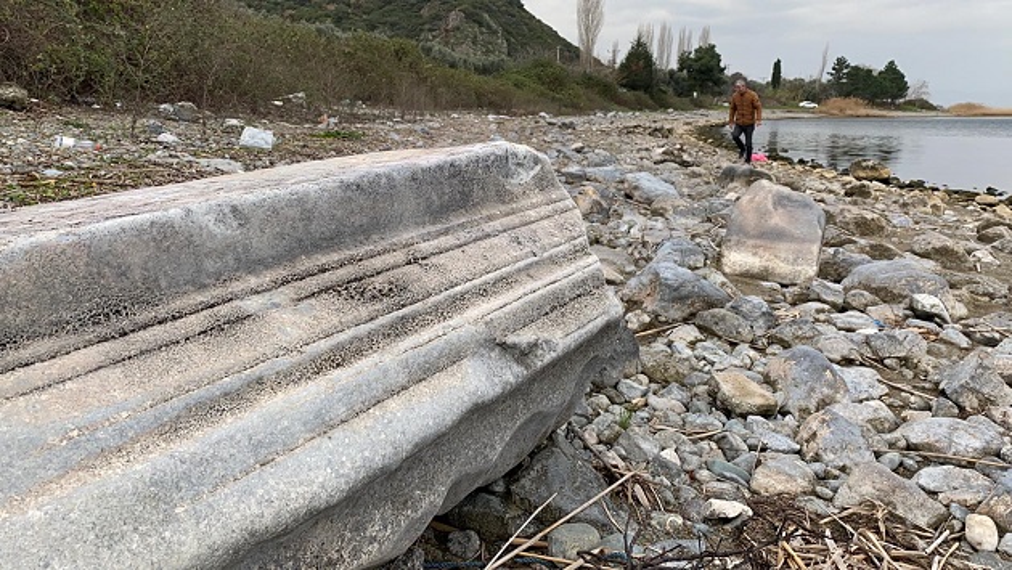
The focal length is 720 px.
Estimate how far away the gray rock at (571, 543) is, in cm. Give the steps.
Opposite edges: (547, 541), (601, 541)
Real size ~ 13.1 cm
Size in pixels = 601 - 547 = 54 px
Depth = focal length * real size / size in pixels = 720 * 13.1 / 54 = 174.7 cm
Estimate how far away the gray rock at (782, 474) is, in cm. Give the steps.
Opposite edges: (750, 477), (815, 477)
Real size ~ 20.8 cm
Size in pixels = 815 - 750 = 65 px
Depth = focal length * real size / size in pixels = 720 * 20.8 / 65 = 230.4 cm
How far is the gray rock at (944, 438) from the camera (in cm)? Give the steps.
Opposite edges: (898, 428), (1003, 445)
Real size ~ 38.4 cm
Size in pixels = sqrt((1003 - 898)**2 + (445 - 428)**2) = 106 px
Depth = focal length * real size / size in pixels = 720 * 38.4 / 106 = 260.8 cm
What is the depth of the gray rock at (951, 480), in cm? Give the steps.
Opposite edges: (911, 479), (989, 479)
Real size ~ 25.0 cm
Size in pixels = 989 - 911 = 78 px
Depth = focal length * real size / size in pixels = 720 * 25.0 / 78 = 230.8 cm
